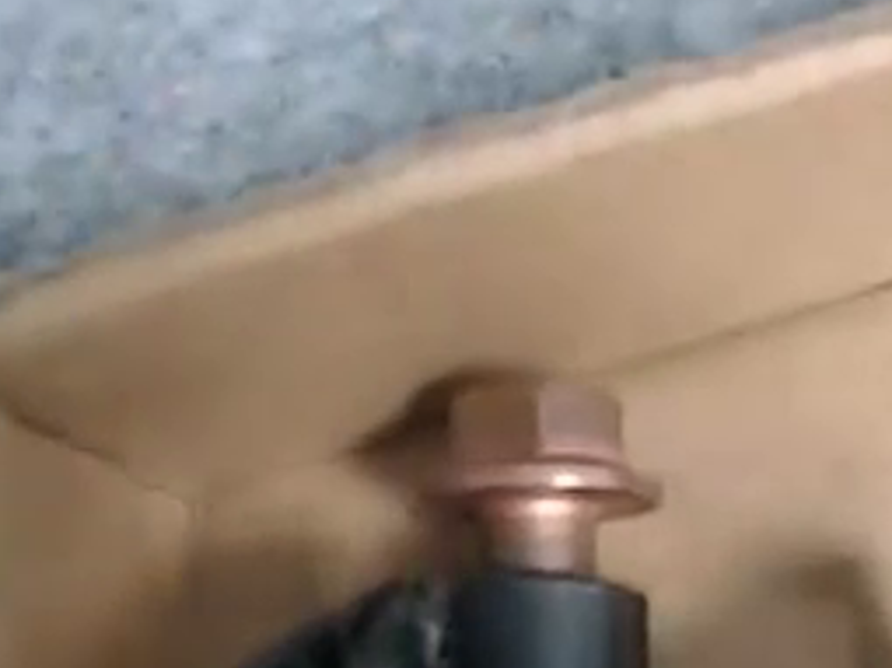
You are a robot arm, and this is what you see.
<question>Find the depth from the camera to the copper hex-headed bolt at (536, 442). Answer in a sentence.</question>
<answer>The distance from the camera to the copper hex-headed bolt at (536, 442) is 0.123 m.</answer>
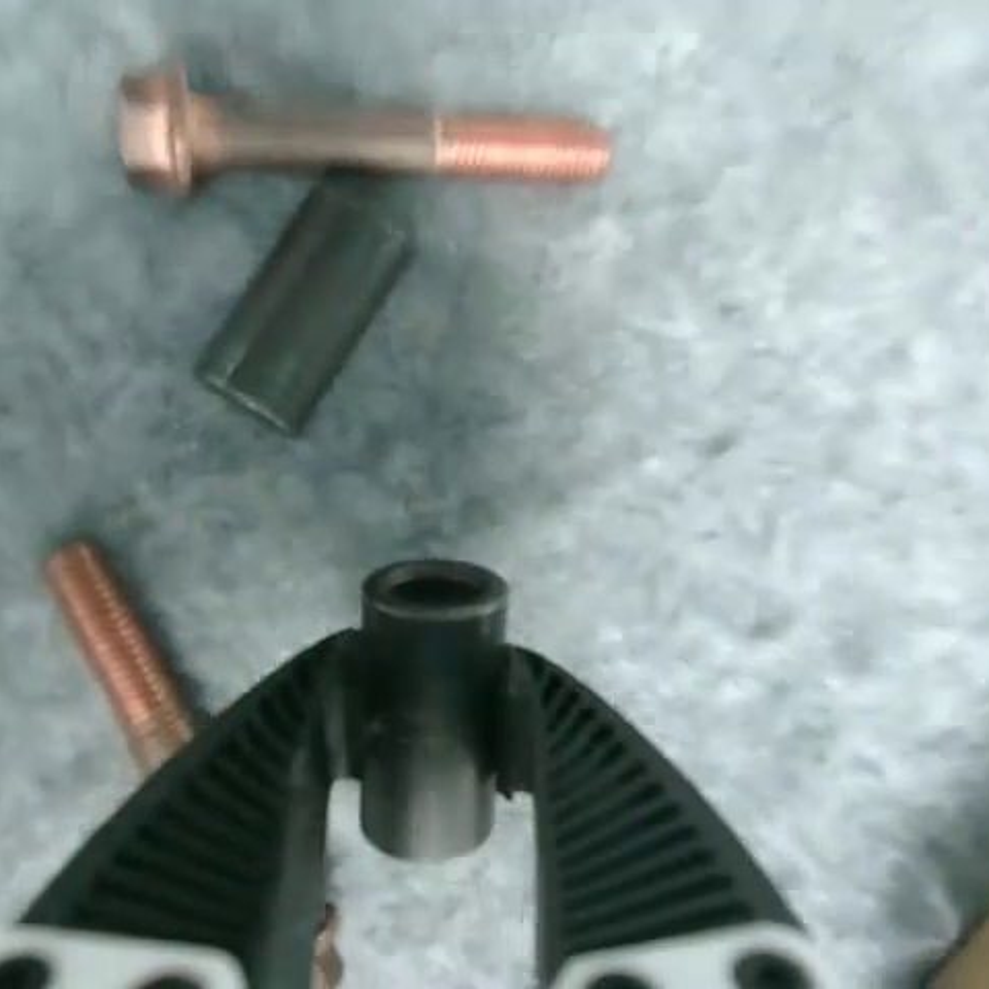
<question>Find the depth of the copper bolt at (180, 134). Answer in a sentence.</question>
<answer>The distance from the camera to the copper bolt at (180, 134) is 0.129 m.</answer>
